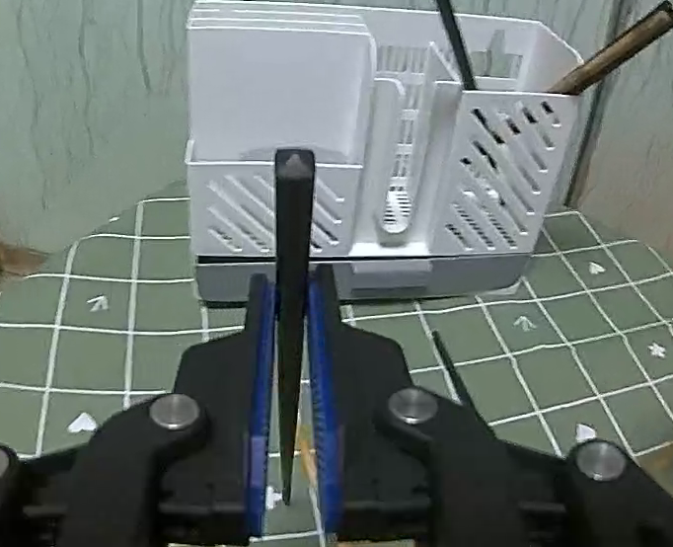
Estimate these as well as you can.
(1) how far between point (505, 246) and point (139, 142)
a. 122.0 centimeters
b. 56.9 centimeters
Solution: b
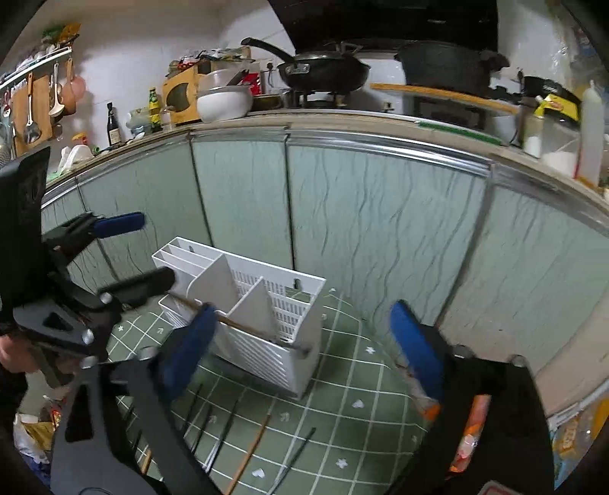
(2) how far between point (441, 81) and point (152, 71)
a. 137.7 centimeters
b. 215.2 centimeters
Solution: a
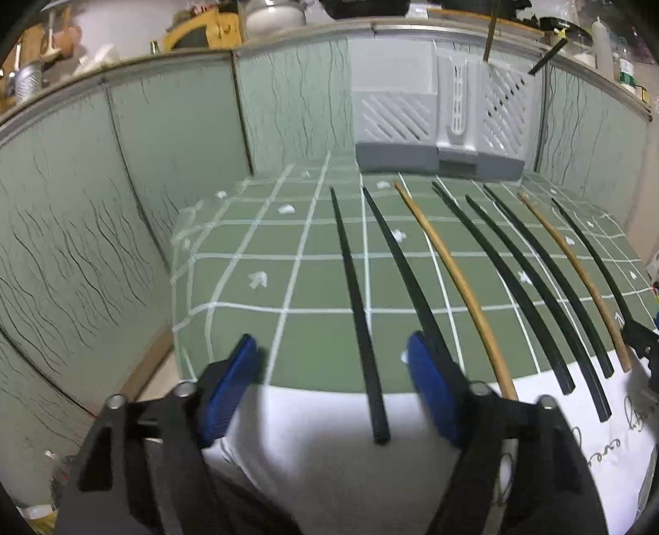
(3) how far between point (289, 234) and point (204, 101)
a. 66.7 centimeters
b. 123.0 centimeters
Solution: a
